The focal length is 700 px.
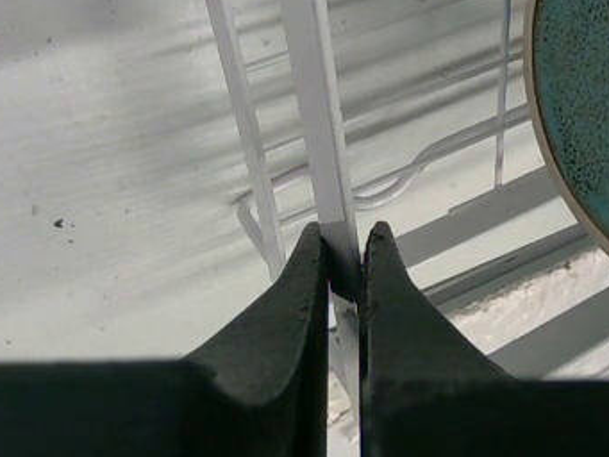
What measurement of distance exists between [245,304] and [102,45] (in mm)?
114

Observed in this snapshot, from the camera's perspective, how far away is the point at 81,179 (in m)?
0.214

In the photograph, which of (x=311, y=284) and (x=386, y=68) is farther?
(x=386, y=68)

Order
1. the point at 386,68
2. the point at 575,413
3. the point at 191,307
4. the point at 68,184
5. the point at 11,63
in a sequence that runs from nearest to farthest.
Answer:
the point at 575,413 < the point at 11,63 < the point at 68,184 < the point at 386,68 < the point at 191,307

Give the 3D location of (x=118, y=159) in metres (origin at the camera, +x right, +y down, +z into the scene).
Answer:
(-0.055, -0.021, 0.215)

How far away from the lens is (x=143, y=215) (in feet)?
0.759

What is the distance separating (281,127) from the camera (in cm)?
23.2

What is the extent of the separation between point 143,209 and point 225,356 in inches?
5.89

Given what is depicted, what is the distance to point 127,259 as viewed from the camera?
0.239 meters

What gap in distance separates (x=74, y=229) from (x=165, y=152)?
3.6cm

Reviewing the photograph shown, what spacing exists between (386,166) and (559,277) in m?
0.150

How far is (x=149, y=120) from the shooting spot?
21.1 cm

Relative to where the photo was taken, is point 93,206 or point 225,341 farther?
point 93,206

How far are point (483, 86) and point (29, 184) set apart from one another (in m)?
0.163

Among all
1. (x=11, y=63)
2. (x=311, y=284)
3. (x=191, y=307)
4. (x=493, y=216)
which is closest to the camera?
(x=311, y=284)

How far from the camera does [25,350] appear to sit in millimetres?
244

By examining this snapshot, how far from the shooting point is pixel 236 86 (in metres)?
0.208

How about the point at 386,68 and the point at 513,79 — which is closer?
the point at 386,68

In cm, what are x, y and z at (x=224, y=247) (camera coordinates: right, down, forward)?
(-2.8, 0.6, 25.4)

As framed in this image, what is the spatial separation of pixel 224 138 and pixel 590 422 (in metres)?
0.200

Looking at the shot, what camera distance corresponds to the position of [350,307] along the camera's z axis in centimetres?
13.6

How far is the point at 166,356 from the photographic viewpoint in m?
0.088

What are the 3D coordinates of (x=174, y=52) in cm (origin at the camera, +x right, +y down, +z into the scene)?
(-3.7, -5.1, 20.1)
